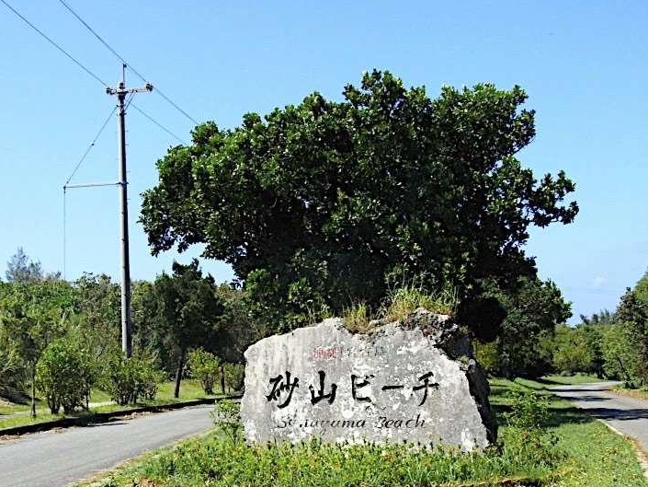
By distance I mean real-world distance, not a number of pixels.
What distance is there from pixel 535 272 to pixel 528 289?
27668 millimetres

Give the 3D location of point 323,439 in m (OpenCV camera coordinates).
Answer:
(-0.01, 2.99, 12.89)

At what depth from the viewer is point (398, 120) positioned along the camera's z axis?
22.6m

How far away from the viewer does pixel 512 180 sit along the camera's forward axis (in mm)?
23189

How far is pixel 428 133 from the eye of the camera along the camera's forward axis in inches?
915

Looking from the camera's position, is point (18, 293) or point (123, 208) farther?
point (18, 293)

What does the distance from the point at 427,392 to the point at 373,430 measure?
3.31 feet

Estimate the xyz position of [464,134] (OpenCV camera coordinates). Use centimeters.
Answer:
(390, -301, 2394)

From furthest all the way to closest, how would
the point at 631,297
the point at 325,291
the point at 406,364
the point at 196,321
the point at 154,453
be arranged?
the point at 631,297, the point at 196,321, the point at 325,291, the point at 154,453, the point at 406,364

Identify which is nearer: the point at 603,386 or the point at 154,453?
the point at 154,453

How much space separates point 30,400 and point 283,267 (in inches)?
539

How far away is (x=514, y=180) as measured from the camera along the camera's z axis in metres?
23.2

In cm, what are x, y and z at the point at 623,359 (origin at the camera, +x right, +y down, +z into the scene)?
(1787, 692, 5116)

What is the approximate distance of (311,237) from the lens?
24.0m

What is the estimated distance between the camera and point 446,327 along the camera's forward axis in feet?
42.0

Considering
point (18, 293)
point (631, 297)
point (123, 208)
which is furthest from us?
point (631, 297)

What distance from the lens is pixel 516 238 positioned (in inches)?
952

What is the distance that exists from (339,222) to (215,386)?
26.7 m

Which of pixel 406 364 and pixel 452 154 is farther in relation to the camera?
pixel 452 154

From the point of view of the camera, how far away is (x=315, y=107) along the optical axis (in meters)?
23.2

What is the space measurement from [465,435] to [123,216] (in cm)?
2122

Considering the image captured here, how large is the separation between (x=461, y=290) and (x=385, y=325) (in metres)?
10.2

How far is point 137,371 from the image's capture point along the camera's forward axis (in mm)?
29965
